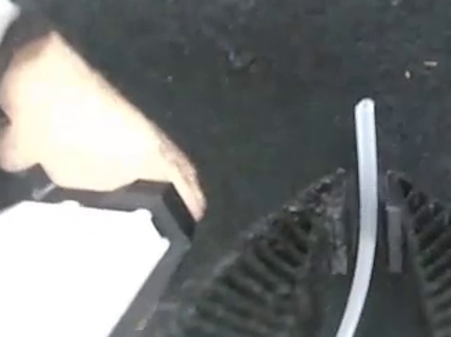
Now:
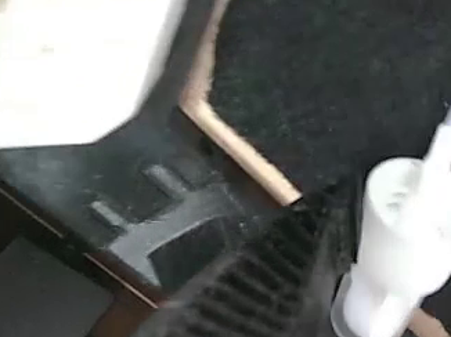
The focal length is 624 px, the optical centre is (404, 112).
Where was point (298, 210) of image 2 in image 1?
on the gripper
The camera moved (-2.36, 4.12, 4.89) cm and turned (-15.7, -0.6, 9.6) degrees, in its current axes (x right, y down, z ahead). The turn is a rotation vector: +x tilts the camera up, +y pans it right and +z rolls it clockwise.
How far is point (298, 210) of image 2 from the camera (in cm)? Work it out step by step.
Match in image 1: it moves with the camera, so can't triangulate
Depth by eye ≈ 11.6 cm
